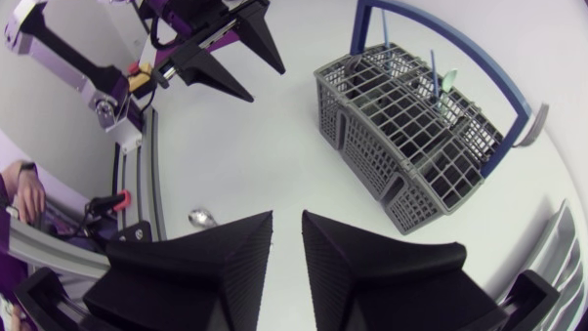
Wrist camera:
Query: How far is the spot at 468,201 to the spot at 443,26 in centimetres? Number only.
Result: 26.4
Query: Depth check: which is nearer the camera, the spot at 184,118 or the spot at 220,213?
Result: spot at 220,213
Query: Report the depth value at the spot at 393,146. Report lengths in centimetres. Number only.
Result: 19.0
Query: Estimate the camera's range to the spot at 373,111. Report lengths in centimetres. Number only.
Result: 22.2
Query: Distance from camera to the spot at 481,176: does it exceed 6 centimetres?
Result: yes
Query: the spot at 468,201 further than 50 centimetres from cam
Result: no
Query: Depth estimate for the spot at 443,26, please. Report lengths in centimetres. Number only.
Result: 12.3
